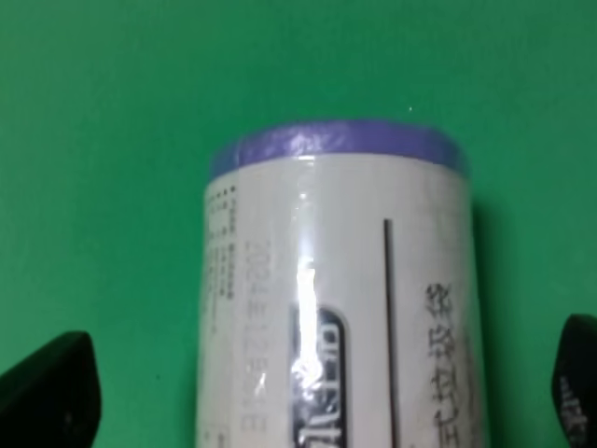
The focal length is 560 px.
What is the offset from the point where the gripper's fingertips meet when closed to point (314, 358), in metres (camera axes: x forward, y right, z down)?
(-0.019, -0.001, -0.006)

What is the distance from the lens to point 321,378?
0.341ft

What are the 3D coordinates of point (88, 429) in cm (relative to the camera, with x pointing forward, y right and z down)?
(11.9, -4.5, 4.2)

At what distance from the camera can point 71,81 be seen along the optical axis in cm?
19.3

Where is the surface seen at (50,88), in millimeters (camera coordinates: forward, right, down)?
(193, -85, -47)

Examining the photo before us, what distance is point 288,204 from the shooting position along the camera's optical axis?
4.39 inches

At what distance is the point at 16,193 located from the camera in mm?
184

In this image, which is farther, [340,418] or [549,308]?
[549,308]

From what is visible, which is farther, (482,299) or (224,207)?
(482,299)

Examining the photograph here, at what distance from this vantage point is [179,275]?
176 mm

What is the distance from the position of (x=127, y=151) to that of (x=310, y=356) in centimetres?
11.2

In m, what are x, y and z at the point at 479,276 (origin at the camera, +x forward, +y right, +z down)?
(0.171, 0.053, 0.015)

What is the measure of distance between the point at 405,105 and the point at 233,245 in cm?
9.6

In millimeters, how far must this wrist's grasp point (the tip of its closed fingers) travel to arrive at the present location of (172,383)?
63

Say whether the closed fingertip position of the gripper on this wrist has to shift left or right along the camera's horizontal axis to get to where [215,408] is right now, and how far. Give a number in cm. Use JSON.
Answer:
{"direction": "left", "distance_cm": 2.1}

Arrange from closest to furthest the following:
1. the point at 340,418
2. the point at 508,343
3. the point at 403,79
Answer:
the point at 340,418
the point at 508,343
the point at 403,79

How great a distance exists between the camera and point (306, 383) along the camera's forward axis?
10.4 cm

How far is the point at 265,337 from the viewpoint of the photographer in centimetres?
10.8

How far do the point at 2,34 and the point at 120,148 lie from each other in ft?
0.204

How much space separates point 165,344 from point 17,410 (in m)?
0.076

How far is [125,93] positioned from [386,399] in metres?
0.138

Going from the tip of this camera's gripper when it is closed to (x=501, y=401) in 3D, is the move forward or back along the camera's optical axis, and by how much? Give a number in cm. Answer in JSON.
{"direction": "forward", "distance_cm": 3.8}

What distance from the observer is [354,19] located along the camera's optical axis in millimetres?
195

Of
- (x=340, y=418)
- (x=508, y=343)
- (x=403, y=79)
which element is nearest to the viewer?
(x=340, y=418)

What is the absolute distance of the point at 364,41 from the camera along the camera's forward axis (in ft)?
0.632

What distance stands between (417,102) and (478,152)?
0.084 feet

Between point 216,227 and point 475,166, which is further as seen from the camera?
point 475,166
